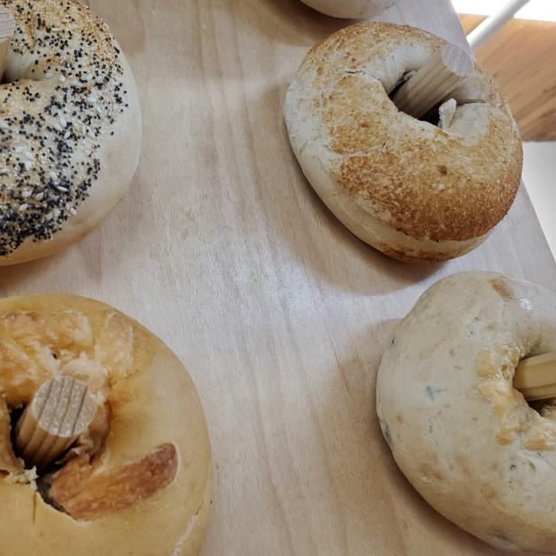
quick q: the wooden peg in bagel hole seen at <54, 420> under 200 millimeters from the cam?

No.

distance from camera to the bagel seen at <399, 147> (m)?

0.483 meters.

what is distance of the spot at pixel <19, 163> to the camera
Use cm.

42.9 centimeters.

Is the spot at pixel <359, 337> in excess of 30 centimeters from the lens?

Yes.

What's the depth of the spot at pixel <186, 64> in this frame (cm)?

52.5 centimeters.

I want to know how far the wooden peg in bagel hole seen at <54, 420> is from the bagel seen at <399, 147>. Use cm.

20.5 centimeters.

